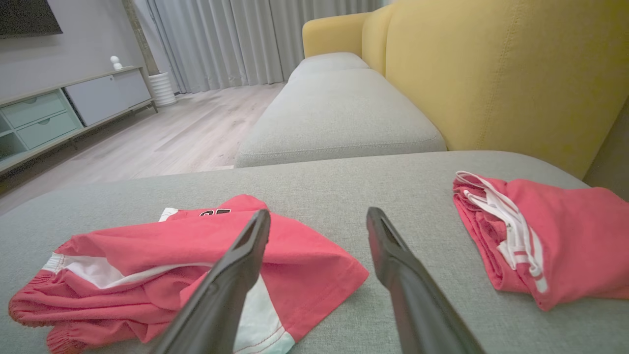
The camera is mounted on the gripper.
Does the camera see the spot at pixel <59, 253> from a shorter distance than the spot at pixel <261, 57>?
yep
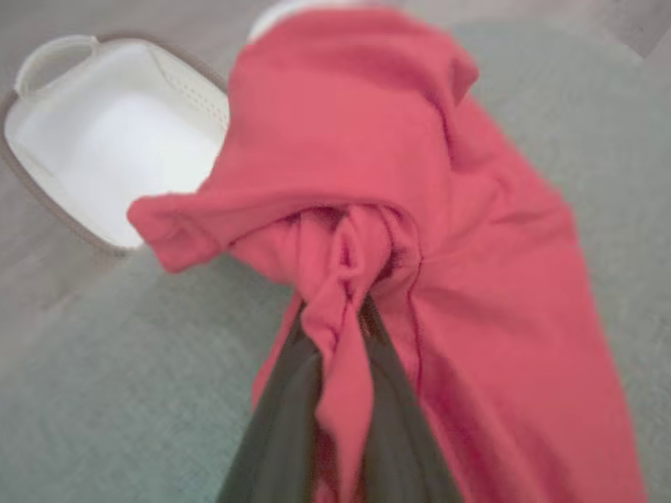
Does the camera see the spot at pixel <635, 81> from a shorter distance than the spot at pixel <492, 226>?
nope
